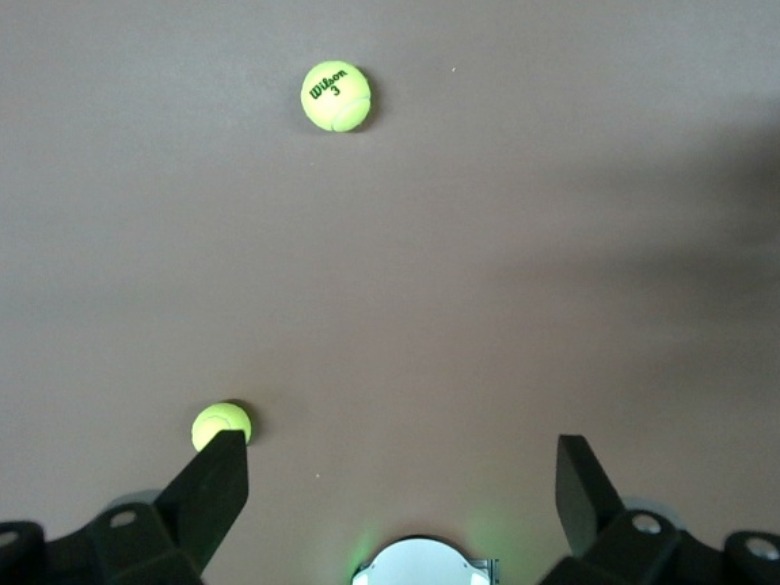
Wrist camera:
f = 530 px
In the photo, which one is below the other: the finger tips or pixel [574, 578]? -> In the photo, pixel [574, 578] is below the finger tips.
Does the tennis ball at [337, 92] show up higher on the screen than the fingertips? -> Yes.
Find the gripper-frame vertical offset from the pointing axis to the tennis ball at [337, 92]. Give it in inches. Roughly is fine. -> It's 8 in up.
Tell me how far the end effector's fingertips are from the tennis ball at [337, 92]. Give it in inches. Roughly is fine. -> I'd put it at 16 in.
